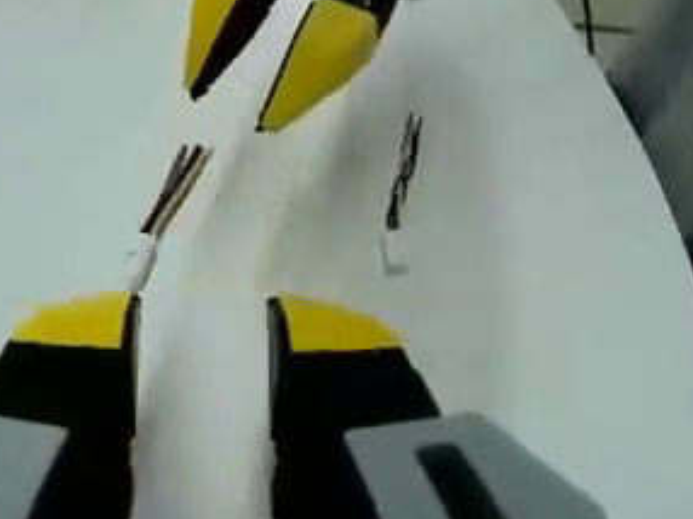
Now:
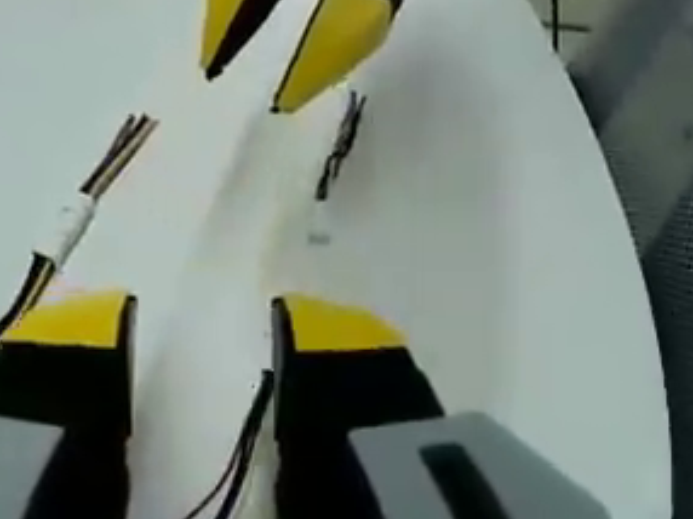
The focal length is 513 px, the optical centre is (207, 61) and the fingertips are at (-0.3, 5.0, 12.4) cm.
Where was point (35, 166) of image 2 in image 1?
[55, 191]
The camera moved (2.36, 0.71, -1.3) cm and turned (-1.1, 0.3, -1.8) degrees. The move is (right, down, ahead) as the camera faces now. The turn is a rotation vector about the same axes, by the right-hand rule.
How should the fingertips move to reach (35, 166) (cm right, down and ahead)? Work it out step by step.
Same point in image 1: (55, 191)
Lens distortion: too large to triangulate
Depth: about 23.5 cm
Right of the camera: about -8.4 cm
Down from the camera: about 5.1 cm
From the fingertips = (right, down, depth) - fingertips = (-8.4, 5.1, 23.5) - (-0.3, 5.0, 12.4) = (-8.1, 0.1, 11.1) cm
Would closing now pinch that exact spot? no
